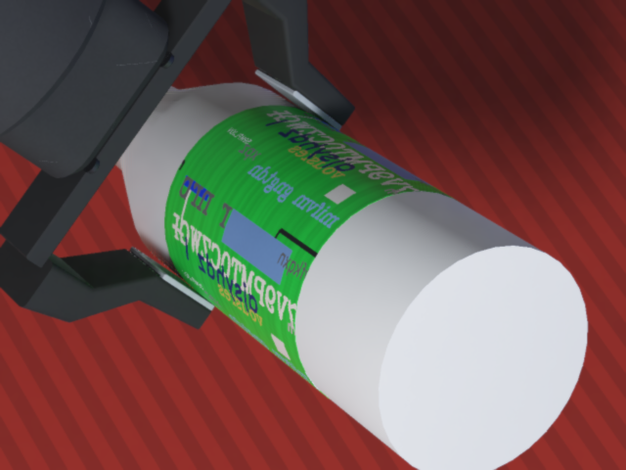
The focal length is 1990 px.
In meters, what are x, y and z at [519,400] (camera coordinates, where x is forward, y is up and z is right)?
(0.485, -0.040, 0.050)

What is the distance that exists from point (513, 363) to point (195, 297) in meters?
0.11

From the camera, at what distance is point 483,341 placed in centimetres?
47.3

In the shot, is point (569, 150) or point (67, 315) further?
point (569, 150)

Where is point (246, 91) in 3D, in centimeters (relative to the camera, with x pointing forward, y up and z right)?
(56.9, 4.1, -1.9)

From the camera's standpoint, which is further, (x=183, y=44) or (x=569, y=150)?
(x=569, y=150)

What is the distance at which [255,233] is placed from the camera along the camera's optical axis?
51.2 cm

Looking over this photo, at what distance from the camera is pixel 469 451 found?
0.48 m

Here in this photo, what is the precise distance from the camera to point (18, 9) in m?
0.47

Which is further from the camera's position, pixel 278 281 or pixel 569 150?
pixel 569 150

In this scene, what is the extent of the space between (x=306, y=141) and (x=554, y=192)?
20.9 centimetres

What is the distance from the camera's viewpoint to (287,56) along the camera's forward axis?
0.54 metres

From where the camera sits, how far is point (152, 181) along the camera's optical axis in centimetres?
56.0

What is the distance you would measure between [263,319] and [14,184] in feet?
0.77

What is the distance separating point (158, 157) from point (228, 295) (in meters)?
0.05

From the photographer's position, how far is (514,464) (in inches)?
26.69

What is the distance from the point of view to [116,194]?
28.34 inches
